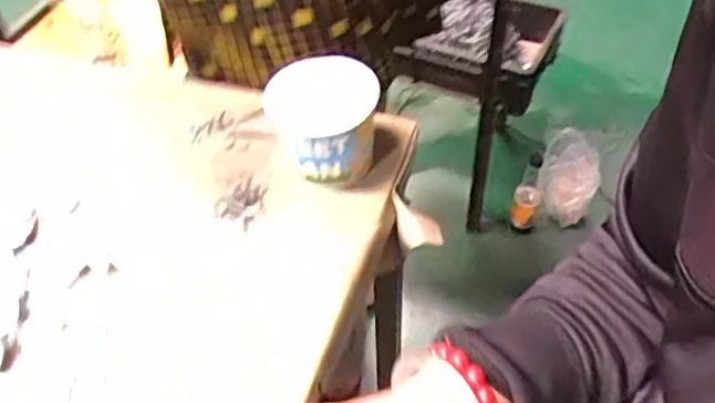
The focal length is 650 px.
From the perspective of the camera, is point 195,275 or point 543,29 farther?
point 543,29

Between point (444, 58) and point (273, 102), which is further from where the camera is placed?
point (444, 58)

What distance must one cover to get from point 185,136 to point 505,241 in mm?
1027

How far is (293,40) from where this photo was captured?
0.61 m

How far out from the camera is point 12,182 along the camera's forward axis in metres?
0.58

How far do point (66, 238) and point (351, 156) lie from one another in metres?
0.24

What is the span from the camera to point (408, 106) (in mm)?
1772

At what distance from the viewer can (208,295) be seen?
1.750 ft

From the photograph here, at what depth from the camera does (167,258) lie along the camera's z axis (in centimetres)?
53.0

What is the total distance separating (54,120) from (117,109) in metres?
0.06

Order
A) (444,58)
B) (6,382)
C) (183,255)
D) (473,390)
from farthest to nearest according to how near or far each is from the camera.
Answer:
(444,58), (183,255), (6,382), (473,390)

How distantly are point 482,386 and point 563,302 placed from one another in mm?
79

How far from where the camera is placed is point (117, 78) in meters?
0.66

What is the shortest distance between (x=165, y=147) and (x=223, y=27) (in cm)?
12.2

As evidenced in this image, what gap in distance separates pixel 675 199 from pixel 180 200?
0.38 metres

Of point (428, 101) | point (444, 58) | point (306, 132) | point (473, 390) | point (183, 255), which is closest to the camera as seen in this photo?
point (473, 390)

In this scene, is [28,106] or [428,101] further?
[428,101]

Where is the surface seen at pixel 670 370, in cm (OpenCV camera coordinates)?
(13.2, 7.1, 27.5)

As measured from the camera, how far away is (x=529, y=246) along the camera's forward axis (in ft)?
4.84

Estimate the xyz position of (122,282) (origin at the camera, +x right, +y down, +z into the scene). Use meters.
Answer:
(-0.186, 0.064, 0.517)

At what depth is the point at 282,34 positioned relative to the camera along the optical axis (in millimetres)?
601

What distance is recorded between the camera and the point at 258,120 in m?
0.61

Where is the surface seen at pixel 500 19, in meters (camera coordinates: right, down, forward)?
(0.266, -0.338, 1.213)
